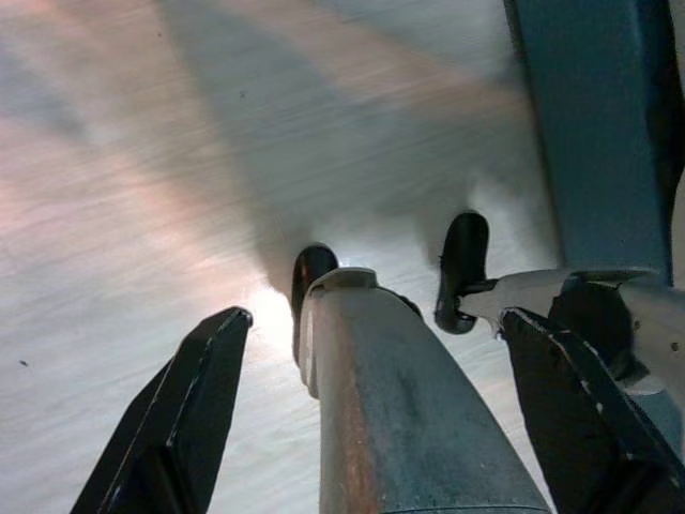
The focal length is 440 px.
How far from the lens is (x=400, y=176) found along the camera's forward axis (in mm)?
647

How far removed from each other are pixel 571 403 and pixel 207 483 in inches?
2.73

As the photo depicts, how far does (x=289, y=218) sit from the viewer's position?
0.626 metres

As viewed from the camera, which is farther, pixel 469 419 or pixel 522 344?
pixel 469 419

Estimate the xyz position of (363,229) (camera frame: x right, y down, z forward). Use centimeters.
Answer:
(2.7, -3.5, 64.9)

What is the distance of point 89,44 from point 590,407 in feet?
2.195

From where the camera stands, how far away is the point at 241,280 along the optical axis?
624mm

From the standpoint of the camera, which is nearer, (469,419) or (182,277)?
(469,419)

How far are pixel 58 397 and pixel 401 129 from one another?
611 mm

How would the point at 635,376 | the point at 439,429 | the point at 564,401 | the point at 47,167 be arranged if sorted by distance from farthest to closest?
the point at 47,167, the point at 635,376, the point at 439,429, the point at 564,401

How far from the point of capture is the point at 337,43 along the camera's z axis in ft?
1.983

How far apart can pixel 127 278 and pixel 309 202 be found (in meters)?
0.269

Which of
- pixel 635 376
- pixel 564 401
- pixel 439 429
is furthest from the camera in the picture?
pixel 635 376

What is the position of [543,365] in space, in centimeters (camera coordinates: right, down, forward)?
(4.2, 2.4, 9.3)

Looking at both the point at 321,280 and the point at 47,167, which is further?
the point at 47,167

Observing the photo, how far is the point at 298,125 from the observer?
611mm

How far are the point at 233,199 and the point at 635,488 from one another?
587 mm

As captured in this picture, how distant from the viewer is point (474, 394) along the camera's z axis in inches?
6.79

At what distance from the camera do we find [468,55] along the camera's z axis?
0.642 m

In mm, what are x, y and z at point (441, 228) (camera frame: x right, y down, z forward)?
(148, -38, 671)

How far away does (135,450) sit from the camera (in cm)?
6.6

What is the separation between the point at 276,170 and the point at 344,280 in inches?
12.46

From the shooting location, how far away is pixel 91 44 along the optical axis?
55.3 centimetres
